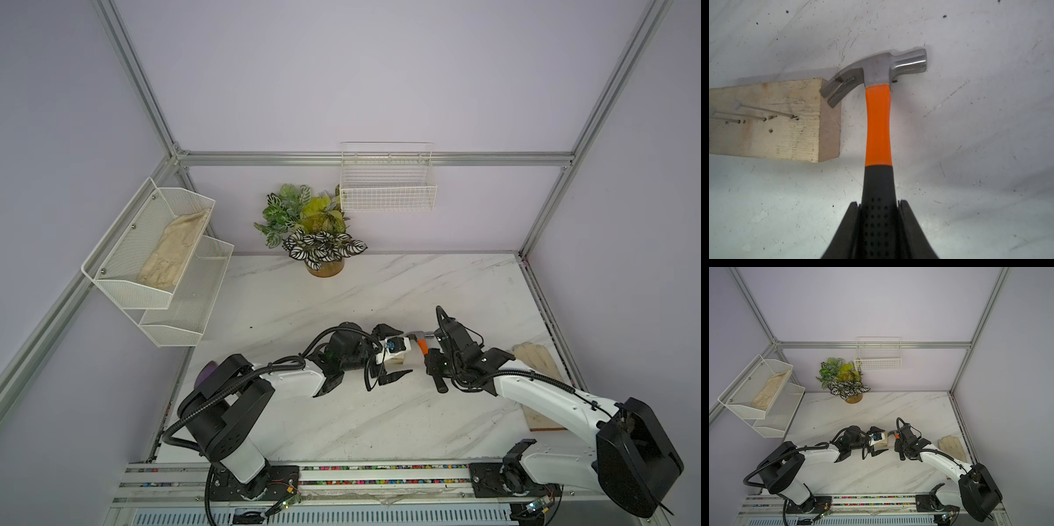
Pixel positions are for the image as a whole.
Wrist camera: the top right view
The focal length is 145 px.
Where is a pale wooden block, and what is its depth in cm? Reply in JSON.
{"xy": [762, 138], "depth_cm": 16.3}
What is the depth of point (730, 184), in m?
0.227
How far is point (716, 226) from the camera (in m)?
0.231
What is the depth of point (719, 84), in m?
0.249
